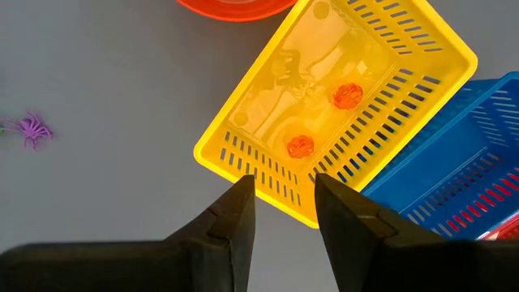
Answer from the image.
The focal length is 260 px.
Query: If the camera had to dodge the purple spider at pixel column 31, row 126, which way should it dodge, right or left?
Result: Right.
Query: Of two statements, 'the yellow basket at pixel column 381, row 45 is left of the centre' and 'the yellow basket at pixel column 381, row 45 is right of the centre', which is false, the first or the second?
Result: The first.
Query: Which half of the photo would a careless crop have to discard to lose the purple spider at pixel column 31, row 126, left or right?
Result: Left.
